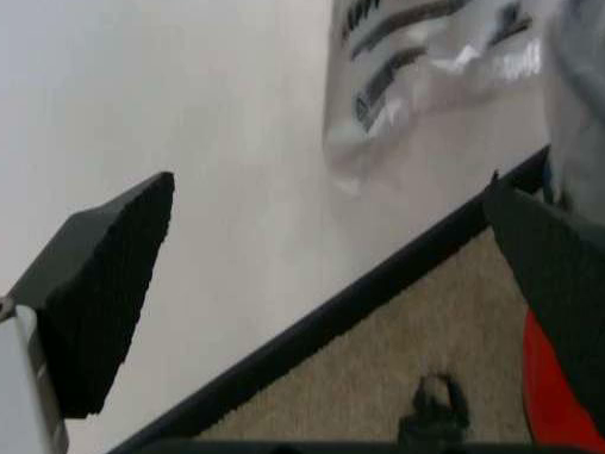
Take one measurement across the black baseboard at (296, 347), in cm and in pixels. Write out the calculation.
True size: about 4.6 cm
Opposite edges: (285, 332), (304, 359)
Apparent size = sqrt((304 - 285)^2 + (359 - 332)^2) = 33 px
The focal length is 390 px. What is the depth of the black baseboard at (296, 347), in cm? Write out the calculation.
Distance = focal length * true size / apparent size = 390 * 4.6 / 33 = 54.4 cm
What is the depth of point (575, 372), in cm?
8.7
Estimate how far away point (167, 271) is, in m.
0.409
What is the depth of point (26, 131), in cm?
31.9
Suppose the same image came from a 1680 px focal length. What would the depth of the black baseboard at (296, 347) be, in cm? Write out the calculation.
Distance = focal length * true size / apparent size = 1680 * 4.6 / 33 = 234.2 cm
